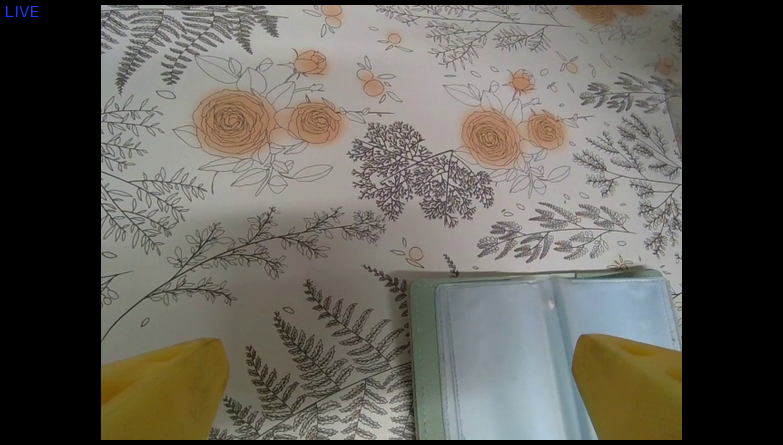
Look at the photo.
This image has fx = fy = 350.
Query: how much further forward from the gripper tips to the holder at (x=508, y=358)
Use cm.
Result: 5.8 cm more.
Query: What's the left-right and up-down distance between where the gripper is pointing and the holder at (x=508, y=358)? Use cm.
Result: 5.5 cm to the right and 6.5 cm down, roughly.
